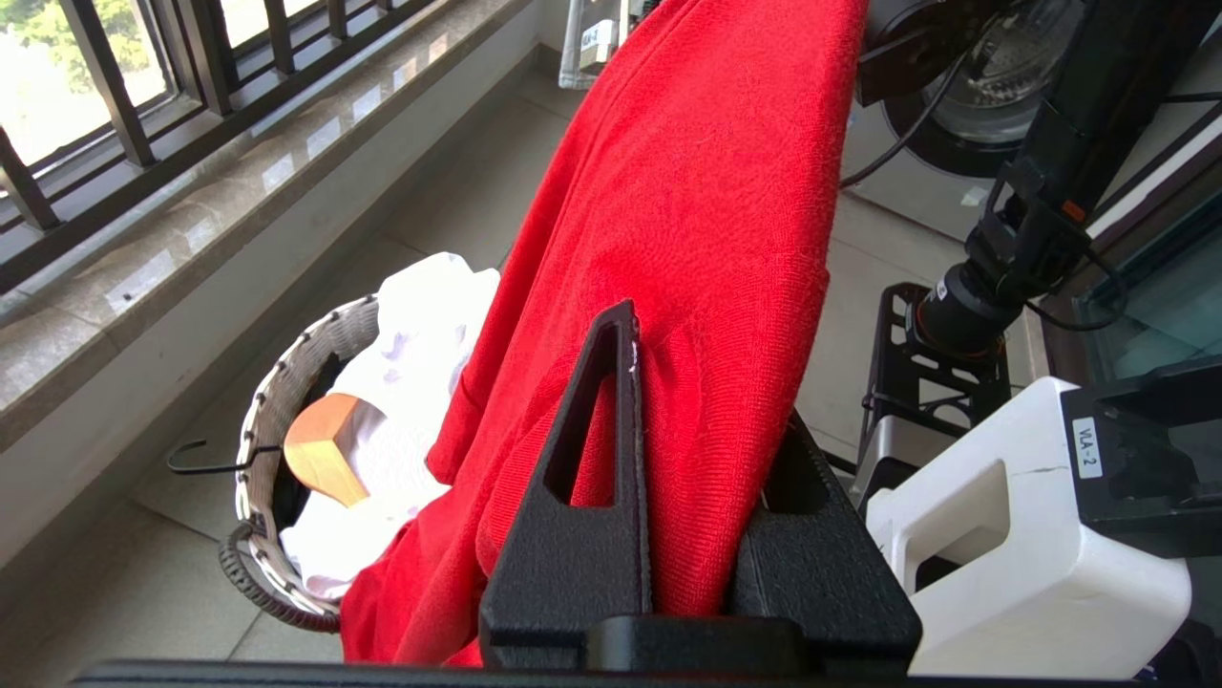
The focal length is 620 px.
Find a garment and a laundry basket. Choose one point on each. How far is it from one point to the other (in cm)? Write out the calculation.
Garment: at (434, 297), depth: about 70.5 cm
Laundry basket: at (341, 333), depth: about 70.1 cm
Difference across the image: about 11.2 cm
Depth difference = 70.5 - 70.1 = 0.4 cm
Total distance = sqrt(difference across the image^2 + depth difference^2) = sqrt(11.2^2 + 0.4^2) = 11.2 cm
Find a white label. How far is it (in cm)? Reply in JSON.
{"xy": [1084, 423], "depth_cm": 35.1}
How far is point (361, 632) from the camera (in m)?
0.505
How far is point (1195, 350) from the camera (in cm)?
138.5
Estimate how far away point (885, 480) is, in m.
0.602
